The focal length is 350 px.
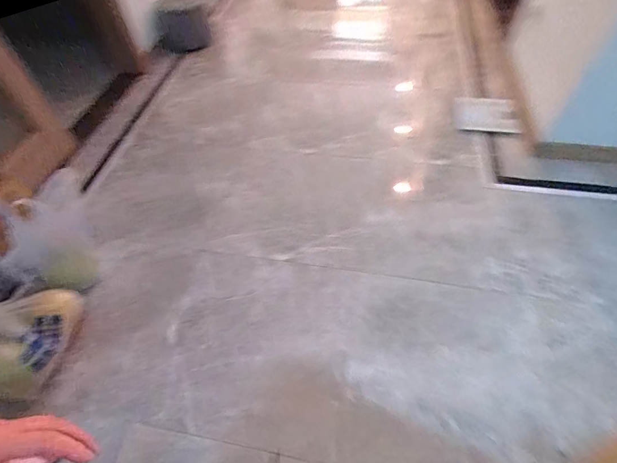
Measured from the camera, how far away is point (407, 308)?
116.4cm

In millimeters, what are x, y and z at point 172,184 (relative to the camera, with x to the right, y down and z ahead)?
(-591, -203, 1487)

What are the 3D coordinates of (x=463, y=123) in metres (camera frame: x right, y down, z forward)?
(0.734, -0.516, 1.693)

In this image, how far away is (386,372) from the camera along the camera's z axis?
41.81 inches

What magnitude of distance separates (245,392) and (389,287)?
569 mm

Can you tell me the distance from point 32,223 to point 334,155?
3.887 ft

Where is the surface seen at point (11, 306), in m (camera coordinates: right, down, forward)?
(-0.882, 0.222, 0.998)

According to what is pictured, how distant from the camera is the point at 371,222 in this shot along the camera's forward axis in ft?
4.545

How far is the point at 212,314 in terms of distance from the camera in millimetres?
1175

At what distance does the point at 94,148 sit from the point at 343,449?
5.061ft

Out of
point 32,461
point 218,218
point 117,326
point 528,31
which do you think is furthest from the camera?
point 528,31

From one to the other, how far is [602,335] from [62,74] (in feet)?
7.575

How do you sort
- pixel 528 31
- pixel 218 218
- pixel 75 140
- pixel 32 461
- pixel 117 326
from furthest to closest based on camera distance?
1. pixel 528 31
2. pixel 75 140
3. pixel 218 218
4. pixel 117 326
5. pixel 32 461

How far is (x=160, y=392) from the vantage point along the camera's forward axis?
3.351ft

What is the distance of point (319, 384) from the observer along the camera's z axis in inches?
41.00

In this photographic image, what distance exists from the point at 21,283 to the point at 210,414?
0.762 m

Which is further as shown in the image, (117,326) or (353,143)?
(353,143)

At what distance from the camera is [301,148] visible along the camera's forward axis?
1663 mm

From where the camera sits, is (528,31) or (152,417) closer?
(152,417)

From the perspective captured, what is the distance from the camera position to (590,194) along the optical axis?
1.434 metres

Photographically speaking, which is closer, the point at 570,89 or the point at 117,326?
the point at 117,326

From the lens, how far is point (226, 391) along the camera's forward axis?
1023 mm

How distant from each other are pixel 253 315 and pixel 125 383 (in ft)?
1.410
